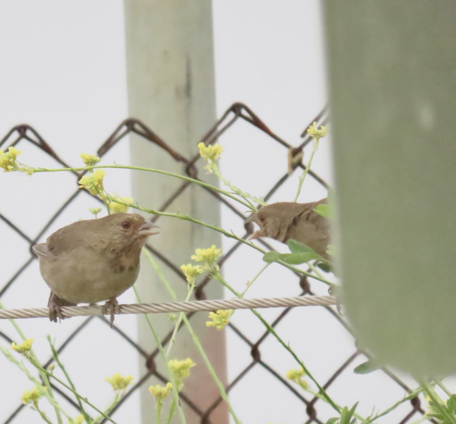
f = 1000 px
> How far should the jaws open to grab the brown bird at (93, 261) (centimeters)? A rough figure will do.
~7 centimetres
> The green stem at (149, 170) — depth (centimeters)? A rough figure will do.
~59 centimetres
